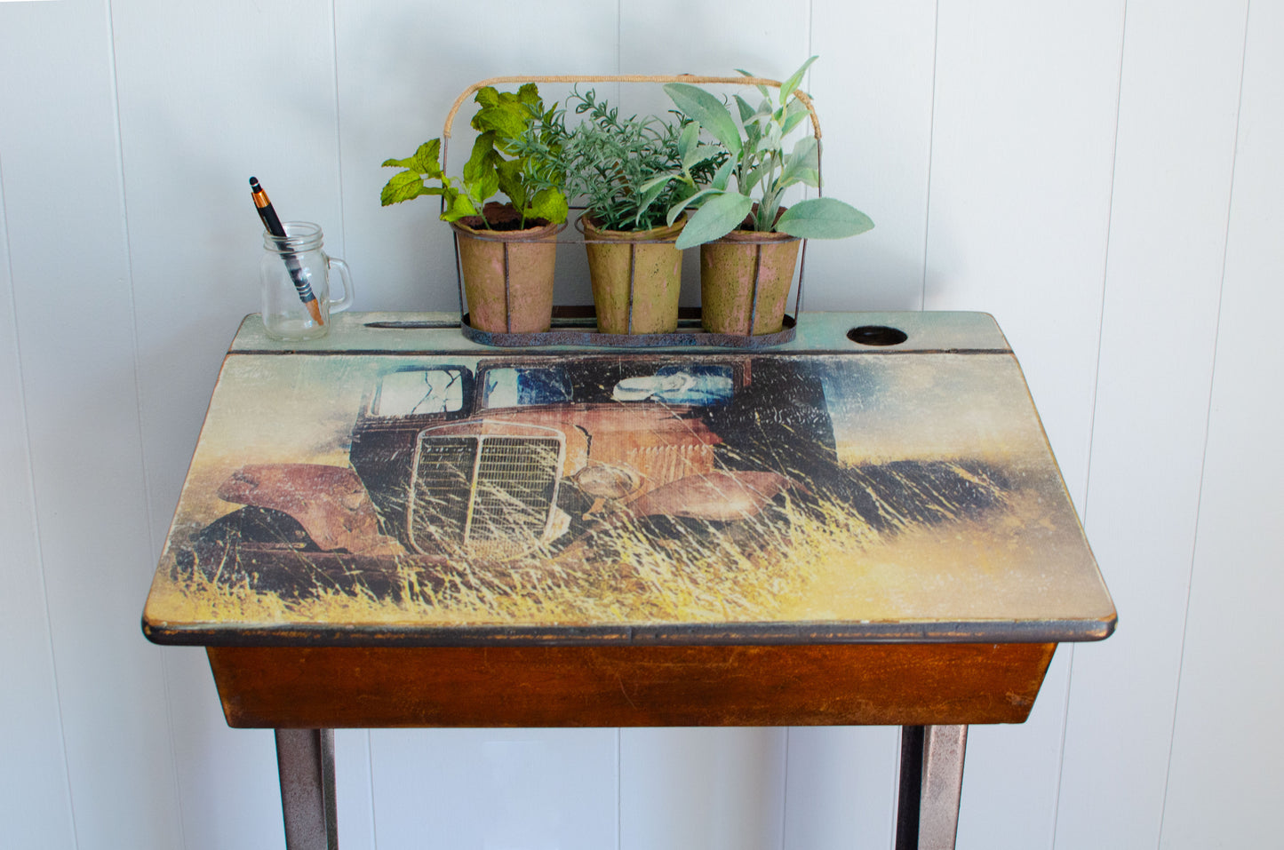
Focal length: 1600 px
est. length of the wooden desk top = 0.63 m
the black and gold pen real-world length = 0.13 m
the caddy wire handle at (637, 78) physical width = 0.29 m
width (the green painted pot at (634, 277)) = 0.08 m
distance from the wooden desk top at (622, 490) to the green painted pot at (634, 277) = 0.19 m
